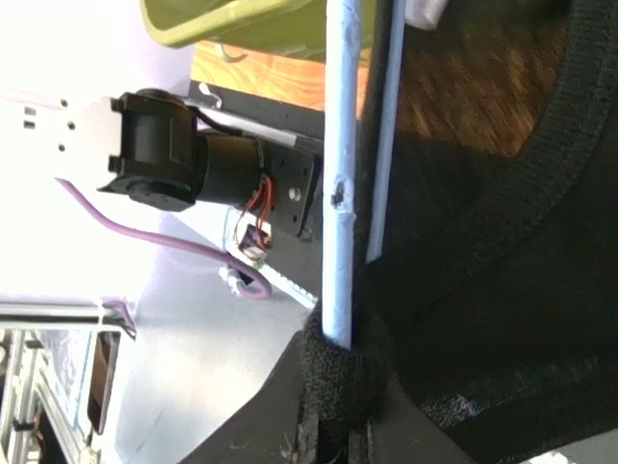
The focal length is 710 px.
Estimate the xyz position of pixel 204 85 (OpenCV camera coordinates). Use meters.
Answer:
(-0.115, -0.163, 0.809)

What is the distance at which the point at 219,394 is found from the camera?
706 millimetres

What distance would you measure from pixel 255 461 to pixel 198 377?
0.693 metres

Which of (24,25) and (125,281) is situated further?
(125,281)

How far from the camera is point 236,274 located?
2.255ft

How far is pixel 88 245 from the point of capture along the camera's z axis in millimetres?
915

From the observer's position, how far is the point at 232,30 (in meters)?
0.380

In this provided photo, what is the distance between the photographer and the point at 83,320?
92.5 centimetres

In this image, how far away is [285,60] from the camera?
26.02 inches

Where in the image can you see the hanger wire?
(340,105)

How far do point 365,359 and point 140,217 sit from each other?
2.791 feet

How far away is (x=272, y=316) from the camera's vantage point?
633mm

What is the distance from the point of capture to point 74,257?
0.909 m

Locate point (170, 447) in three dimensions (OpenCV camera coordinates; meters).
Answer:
(-0.153, 0.241, 0.794)

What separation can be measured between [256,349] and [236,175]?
0.160 meters

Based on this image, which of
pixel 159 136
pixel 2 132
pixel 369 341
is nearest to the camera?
pixel 369 341

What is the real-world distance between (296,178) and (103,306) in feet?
1.469
